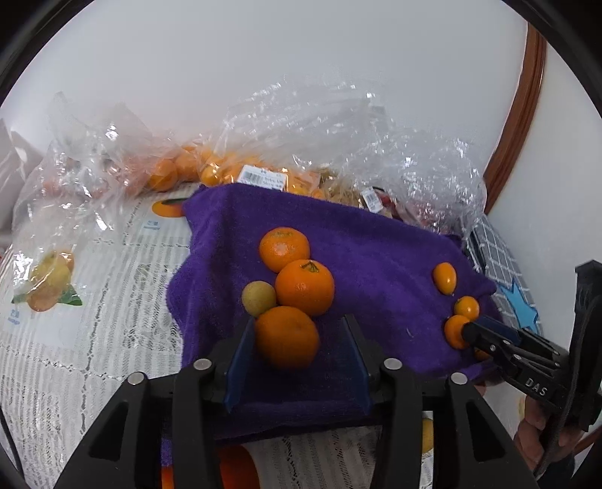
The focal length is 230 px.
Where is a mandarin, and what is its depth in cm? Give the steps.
Pixel: (304, 284)
Endpoints: (278, 274), (333, 296)
Apparent size = √((333 − 278)² + (296 − 274)²) = 59 px
Real size ≈ 4.2 cm
Distance from the camera = focal length × real size ÷ apparent size = 230 × 4.2 ÷ 59 = 16.4 cm
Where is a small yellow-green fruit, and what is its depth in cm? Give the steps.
Pixel: (258, 296)
Endpoints: (243, 306), (273, 288)
Apparent size = √((273 − 243)² + (306 − 288)²) = 35 px
Real size ≈ 2.4 cm
Distance from the camera = focal length × real size ÷ apparent size = 230 × 2.4 ÷ 35 = 15.8 cm
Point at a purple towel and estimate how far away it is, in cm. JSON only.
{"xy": [381, 262], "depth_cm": 25.5}
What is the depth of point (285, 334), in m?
0.117
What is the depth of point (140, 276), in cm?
15.2
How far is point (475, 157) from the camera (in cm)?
44.7
